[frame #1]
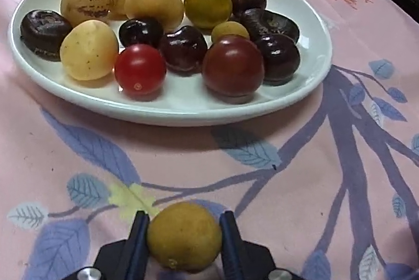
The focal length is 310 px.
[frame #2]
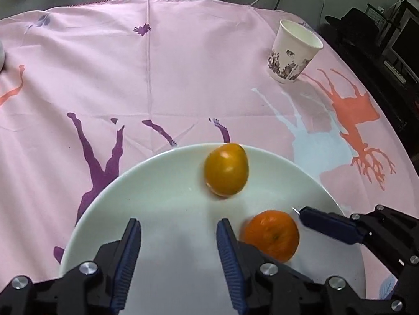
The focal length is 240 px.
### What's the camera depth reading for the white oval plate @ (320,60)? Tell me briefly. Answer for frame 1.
Around 19.9 cm.

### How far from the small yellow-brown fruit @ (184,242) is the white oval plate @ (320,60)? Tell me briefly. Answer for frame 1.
Around 16.6 cm, point to point.

